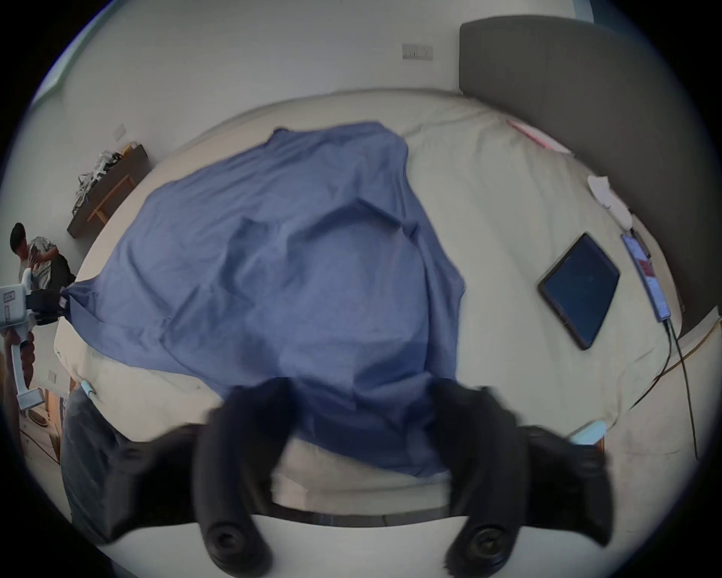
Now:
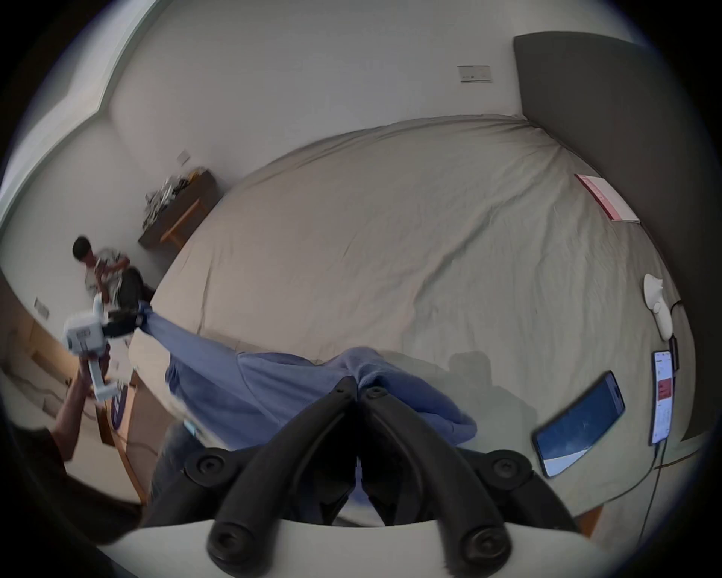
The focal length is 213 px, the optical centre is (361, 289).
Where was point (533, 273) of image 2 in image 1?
[471, 158]
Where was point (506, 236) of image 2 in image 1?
[437, 137]
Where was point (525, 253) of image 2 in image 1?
[459, 147]
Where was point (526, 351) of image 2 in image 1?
[484, 206]
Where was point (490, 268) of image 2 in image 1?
[422, 152]
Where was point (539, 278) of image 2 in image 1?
[479, 161]
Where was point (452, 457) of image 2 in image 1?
on the gripper
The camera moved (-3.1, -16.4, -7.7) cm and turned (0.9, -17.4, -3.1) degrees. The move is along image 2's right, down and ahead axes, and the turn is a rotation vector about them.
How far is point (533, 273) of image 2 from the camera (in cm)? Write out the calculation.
Match in image 1: (471, 158)
Lens distortion: too large to triangulate
Depth ≈ 28.0 cm
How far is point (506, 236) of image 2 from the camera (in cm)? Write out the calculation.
Match in image 1: (437, 137)
Lens distortion: too large to triangulate
Depth ≈ 33.5 cm
